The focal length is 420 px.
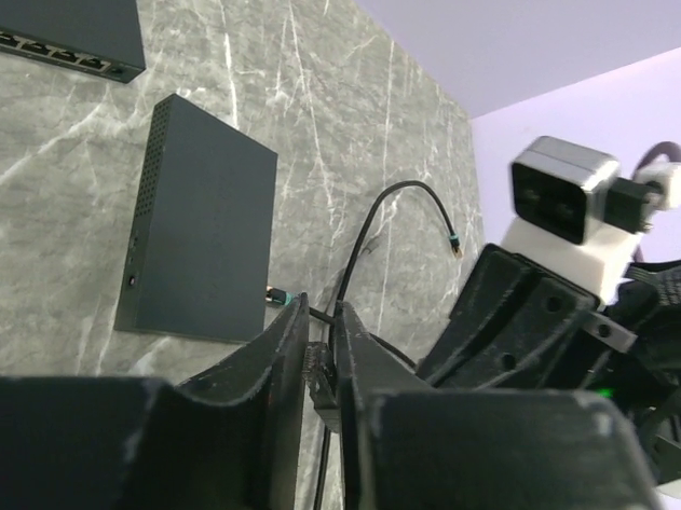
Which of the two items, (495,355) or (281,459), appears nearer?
(281,459)

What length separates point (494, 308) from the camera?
0.201 metres

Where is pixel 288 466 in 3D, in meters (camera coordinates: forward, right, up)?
(0.094, -0.012, -0.048)

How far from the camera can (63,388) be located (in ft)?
0.112

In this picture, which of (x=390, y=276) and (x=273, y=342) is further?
(x=390, y=276)

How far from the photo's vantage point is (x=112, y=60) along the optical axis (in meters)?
0.255

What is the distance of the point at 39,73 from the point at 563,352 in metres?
0.319

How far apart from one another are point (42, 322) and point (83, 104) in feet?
0.444

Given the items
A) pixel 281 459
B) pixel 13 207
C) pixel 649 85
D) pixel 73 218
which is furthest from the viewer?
pixel 649 85

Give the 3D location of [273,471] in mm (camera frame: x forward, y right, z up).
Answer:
(73, -12, -38)

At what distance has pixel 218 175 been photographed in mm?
305

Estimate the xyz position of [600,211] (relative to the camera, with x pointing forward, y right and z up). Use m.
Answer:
(0.190, 0.118, 0.020)

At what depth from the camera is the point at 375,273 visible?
1.648 feet

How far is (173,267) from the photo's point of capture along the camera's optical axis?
26.4 cm

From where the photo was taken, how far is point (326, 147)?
461 mm

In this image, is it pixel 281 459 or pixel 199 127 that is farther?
pixel 199 127

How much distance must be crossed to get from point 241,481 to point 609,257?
196mm

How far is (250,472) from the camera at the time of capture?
61mm

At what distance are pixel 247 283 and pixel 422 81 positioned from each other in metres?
0.551

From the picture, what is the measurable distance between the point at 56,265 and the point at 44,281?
0.011 metres

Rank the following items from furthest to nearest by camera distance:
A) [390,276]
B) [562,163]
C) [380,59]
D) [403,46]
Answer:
[403,46]
[380,59]
[390,276]
[562,163]

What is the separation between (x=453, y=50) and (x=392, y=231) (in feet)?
1.168

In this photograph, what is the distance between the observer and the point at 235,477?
5.8 centimetres
